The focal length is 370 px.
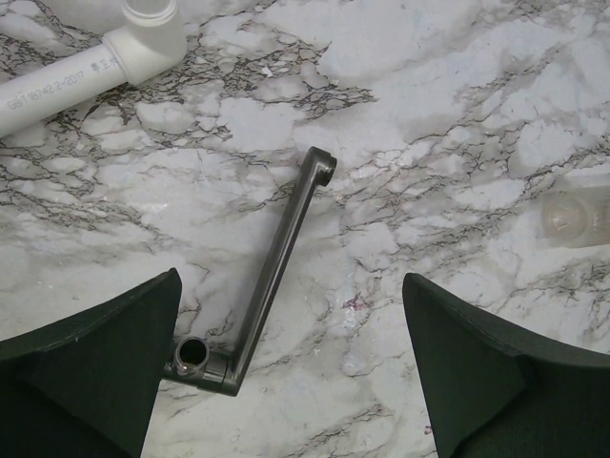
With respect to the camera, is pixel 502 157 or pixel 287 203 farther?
pixel 502 157

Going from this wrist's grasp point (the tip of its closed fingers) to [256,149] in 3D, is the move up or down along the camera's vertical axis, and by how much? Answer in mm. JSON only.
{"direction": "up", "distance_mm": 84}

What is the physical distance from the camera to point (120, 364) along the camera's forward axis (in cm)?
10.1

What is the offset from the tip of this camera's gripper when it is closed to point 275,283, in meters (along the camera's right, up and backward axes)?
(-0.017, -0.017, -0.122)

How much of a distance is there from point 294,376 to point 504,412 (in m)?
0.248

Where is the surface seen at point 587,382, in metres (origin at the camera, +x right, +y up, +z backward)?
(0.040, -0.021, -0.053)

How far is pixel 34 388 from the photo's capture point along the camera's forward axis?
69mm

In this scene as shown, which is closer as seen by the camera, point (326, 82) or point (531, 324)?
point (326, 82)

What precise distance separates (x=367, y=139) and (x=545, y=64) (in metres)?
0.194

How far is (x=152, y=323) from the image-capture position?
12.2 cm

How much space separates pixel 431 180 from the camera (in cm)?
32.3

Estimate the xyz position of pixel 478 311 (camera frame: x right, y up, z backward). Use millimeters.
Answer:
(48, -22, -103)

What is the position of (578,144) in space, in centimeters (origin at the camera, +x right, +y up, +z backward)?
(26.2, 8.6, -35.8)

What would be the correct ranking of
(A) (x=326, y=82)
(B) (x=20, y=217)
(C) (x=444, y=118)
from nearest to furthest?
(B) (x=20, y=217), (A) (x=326, y=82), (C) (x=444, y=118)

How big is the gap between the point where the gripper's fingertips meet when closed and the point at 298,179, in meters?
0.140

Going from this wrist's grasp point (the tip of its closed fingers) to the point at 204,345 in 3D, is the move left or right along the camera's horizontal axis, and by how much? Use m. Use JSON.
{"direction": "left", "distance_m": 0.058}

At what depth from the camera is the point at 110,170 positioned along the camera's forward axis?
26.5cm

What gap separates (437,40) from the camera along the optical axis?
0.319 metres

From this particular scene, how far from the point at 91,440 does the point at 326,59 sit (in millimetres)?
289

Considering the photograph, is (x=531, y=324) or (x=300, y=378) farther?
(x=531, y=324)

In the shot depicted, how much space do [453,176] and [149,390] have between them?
29.3 cm

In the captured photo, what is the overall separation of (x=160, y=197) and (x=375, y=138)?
176 millimetres

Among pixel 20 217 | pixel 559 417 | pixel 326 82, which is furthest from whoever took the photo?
pixel 326 82

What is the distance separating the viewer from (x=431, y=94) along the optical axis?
0.320m

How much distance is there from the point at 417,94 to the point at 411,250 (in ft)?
0.435

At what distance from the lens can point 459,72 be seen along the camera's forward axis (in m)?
0.325

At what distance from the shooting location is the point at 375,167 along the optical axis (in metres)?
0.311
